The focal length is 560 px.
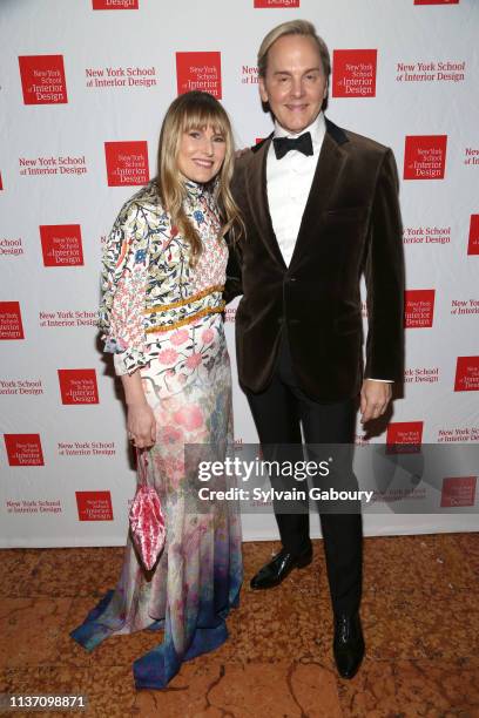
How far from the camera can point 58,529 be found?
292 centimetres

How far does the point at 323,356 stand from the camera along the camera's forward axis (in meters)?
2.01

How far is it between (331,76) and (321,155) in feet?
1.94

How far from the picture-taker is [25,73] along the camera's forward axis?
2.26 metres

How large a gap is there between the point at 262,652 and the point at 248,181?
1.83 m

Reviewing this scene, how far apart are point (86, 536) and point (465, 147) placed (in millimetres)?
2610

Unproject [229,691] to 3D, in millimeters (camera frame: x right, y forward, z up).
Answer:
(-36, 2033, -1214)

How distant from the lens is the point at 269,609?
2.42m

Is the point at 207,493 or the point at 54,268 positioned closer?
the point at 207,493

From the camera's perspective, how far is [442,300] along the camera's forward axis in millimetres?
2594

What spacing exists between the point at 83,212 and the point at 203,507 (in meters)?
1.36

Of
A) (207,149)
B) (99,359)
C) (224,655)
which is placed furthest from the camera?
(99,359)

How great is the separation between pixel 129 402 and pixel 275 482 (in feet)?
2.99

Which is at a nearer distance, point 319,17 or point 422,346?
point 319,17

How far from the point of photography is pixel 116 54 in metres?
2.25

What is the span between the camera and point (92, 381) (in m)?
2.67

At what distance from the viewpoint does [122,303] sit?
1761 millimetres

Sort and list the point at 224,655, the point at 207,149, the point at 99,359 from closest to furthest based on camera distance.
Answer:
the point at 207,149, the point at 224,655, the point at 99,359

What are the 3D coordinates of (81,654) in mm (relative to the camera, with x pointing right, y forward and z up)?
(-626, 2209, -1170)

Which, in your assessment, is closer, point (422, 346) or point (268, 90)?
point (268, 90)

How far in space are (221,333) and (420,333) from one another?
1.08 meters

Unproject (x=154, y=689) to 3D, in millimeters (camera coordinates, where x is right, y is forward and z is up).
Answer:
(-313, 2051, -1215)

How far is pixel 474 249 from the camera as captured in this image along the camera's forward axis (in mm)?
2520
